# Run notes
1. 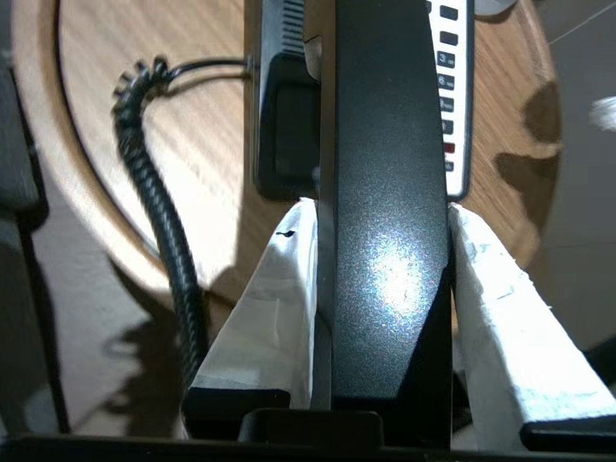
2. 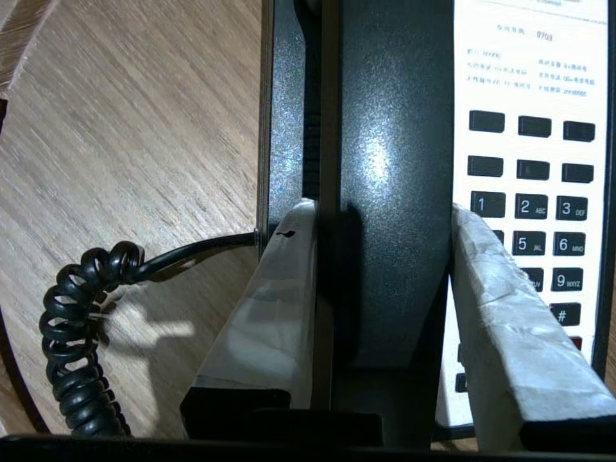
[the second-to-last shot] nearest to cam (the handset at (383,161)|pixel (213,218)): The handset at (383,161)
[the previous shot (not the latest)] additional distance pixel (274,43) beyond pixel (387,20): 4.0 inches
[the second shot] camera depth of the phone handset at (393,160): 4.5 inches
